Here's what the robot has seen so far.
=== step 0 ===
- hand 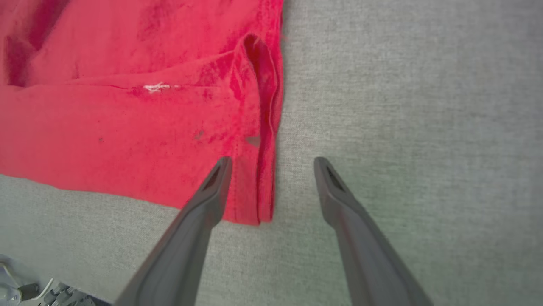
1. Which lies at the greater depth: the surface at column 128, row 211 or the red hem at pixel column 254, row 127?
Looks like the surface at column 128, row 211.
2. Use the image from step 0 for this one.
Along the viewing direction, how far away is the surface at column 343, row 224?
The depth is 7.2 centimetres.
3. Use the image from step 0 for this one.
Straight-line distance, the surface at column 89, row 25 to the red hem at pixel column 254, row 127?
~18.6 centimetres
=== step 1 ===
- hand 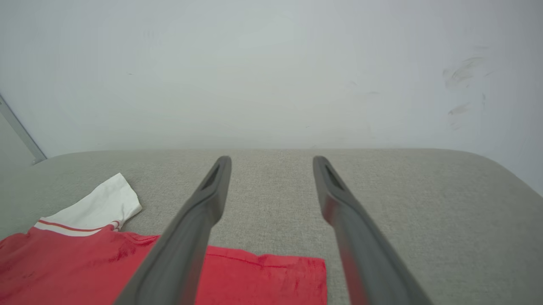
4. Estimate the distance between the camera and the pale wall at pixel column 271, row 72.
The camera is 52.6 centimetres from the pale wall at pixel column 271, row 72.
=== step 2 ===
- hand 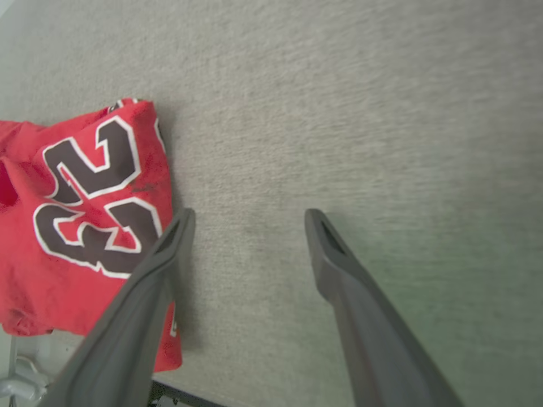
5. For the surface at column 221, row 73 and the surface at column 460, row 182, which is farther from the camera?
That's the surface at column 221, row 73.
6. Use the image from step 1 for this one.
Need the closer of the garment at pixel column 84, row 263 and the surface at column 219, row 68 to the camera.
It's the garment at pixel column 84, row 263.
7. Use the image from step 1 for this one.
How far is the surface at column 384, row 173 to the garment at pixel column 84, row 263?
Around 44.1 centimetres, point to point.
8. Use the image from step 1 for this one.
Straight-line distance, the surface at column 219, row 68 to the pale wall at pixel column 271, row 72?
About 13.7 centimetres apart.
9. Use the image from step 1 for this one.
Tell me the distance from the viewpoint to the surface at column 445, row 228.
Maybe 24.5 centimetres.
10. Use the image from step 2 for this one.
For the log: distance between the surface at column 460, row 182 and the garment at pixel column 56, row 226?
I get 19.0 centimetres.
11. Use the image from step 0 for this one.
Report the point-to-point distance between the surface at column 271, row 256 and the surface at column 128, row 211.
Estimated: 10.6 centimetres.
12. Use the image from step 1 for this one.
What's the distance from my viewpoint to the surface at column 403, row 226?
About 25.3 centimetres.
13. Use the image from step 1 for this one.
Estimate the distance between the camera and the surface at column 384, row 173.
It's 34.7 centimetres away.
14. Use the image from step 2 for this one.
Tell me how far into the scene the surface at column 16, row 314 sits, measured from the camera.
It's roughly 17.4 centimetres from the lens.
